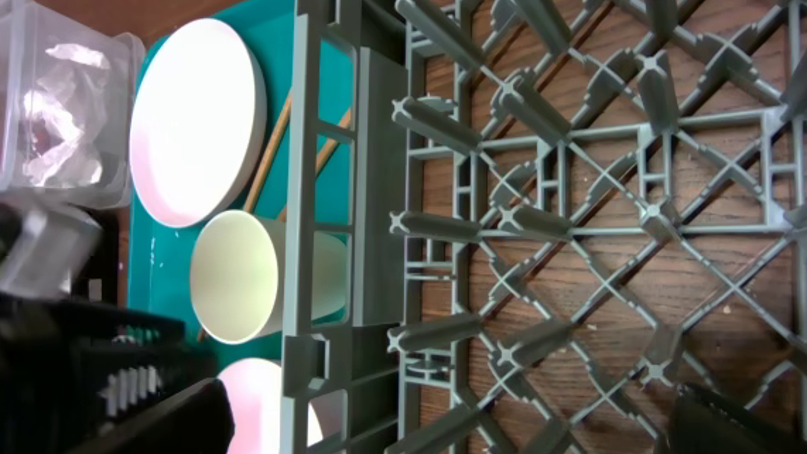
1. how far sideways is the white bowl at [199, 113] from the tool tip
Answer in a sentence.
The horizontal offset in the image from the tool tip to the white bowl at [199, 113] is 236 millimeters left.
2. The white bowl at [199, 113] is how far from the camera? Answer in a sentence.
The camera depth at the white bowl at [199, 113] is 428 millimeters.
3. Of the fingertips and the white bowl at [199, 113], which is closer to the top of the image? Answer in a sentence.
The white bowl at [199, 113] is nearer the top of the image than the fingertips.
